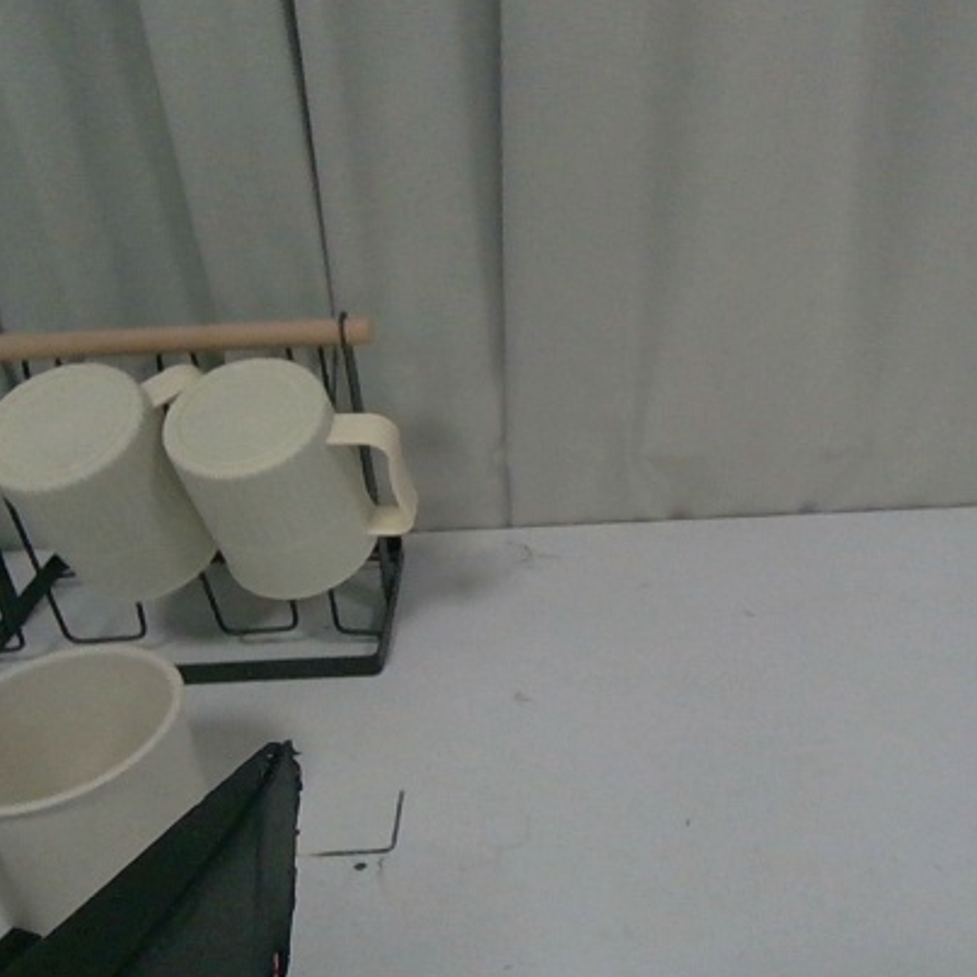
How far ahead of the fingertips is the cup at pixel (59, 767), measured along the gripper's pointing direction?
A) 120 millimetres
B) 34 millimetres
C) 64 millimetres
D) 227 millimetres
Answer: D
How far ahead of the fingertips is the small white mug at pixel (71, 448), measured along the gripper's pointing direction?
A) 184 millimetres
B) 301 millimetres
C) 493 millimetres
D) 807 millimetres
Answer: B
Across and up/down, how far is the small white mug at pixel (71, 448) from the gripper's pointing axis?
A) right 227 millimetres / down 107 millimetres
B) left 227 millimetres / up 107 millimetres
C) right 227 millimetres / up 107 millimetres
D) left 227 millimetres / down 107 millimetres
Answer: D
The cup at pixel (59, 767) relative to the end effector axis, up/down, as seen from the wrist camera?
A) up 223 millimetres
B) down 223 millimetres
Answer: B
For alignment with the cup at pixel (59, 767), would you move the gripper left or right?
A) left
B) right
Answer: A
